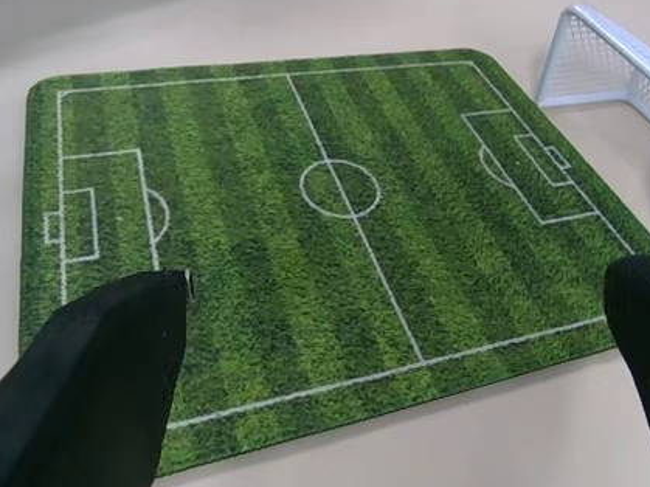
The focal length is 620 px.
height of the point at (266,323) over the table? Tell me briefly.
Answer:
Relative to the table, the height of the point at (266,323) is 0.00 m.
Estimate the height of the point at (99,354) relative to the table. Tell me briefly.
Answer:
The point at (99,354) is 0.10 m above the table.
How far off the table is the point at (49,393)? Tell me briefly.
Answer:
The point at (49,393) is 0.11 m above the table.
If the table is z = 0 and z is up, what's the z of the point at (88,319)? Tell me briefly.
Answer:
The point at (88,319) is 0.10 m above the table.
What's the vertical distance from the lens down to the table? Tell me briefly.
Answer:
The camera is 0.17 m above the table.
